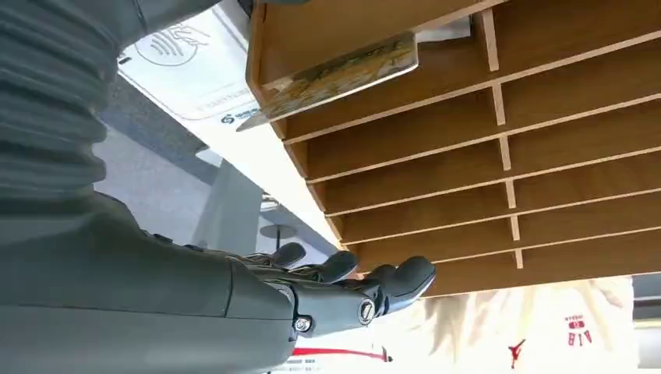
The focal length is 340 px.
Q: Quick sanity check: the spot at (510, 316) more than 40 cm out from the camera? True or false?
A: True
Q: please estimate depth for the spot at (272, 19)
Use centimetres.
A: It's about 16.4 cm away.
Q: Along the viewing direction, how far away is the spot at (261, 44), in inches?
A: About 6.3 in.
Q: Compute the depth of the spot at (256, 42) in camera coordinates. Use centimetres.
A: It's roughly 15.7 cm from the lens.
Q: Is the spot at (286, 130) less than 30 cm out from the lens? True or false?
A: True
